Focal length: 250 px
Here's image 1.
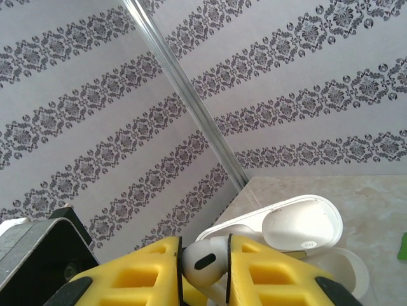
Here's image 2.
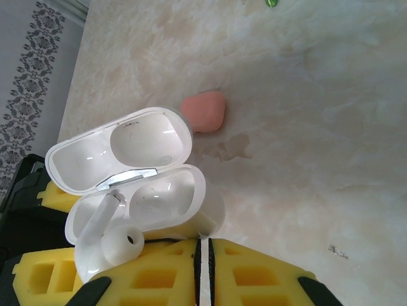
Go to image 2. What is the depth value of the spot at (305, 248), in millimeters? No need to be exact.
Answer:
Close to 193 mm.
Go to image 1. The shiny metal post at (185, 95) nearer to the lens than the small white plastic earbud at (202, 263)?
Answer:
Nope
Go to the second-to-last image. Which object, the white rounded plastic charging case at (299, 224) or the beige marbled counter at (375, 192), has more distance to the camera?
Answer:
The beige marbled counter sits farther back.
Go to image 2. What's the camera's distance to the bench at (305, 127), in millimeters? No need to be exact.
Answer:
Somewhere near 214 mm.
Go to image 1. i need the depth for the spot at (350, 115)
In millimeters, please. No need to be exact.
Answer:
508 mm or so.
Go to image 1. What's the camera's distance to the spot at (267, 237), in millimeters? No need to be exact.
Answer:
It's 99 mm away.
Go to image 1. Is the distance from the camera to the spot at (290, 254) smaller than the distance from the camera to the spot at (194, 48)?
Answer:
Yep
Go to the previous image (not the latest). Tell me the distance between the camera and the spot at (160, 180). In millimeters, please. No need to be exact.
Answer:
The camera is 711 mm from the spot at (160, 180).
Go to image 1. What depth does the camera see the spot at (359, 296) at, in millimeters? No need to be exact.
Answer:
The camera is 76 mm from the spot at (359, 296).
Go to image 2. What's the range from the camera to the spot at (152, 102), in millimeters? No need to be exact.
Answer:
Depth: 372 mm.
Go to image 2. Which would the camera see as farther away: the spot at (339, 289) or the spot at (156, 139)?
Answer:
The spot at (339, 289), it's more distant.
